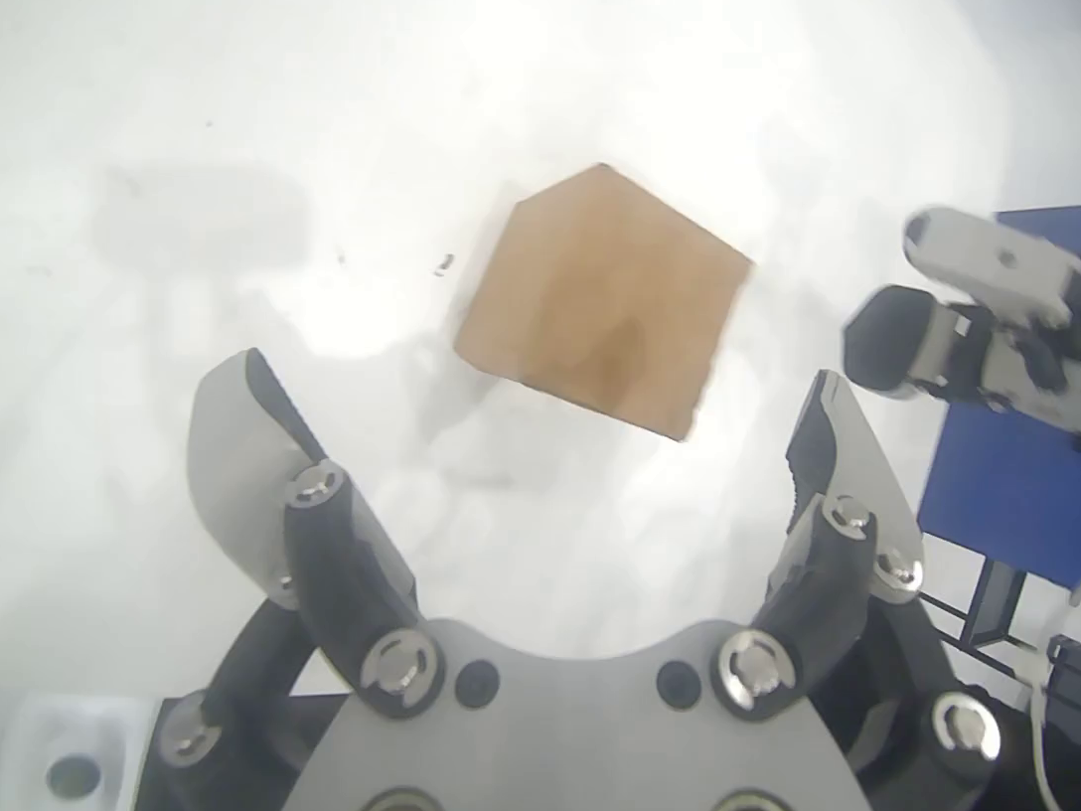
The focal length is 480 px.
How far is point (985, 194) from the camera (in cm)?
47.2
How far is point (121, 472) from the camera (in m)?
0.169
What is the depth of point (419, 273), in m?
0.215
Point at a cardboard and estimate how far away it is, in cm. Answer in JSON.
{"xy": [605, 298], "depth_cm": 16.9}
